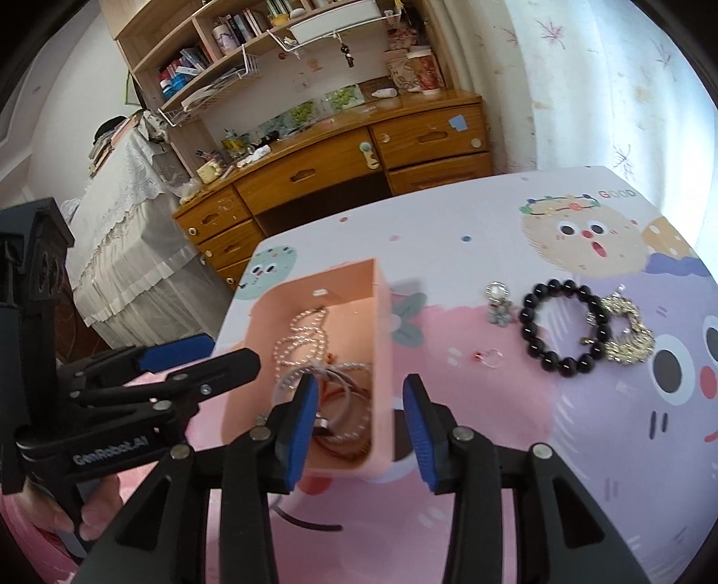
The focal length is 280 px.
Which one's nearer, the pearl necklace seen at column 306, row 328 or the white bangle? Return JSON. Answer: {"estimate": "white bangle"}
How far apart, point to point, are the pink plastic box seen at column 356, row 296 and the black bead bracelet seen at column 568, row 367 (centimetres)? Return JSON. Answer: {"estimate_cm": 20.7}
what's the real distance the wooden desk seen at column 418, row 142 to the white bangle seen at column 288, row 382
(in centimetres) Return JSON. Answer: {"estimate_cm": 75.0}
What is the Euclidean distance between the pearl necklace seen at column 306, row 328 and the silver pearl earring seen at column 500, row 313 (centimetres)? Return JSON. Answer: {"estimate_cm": 18.7}
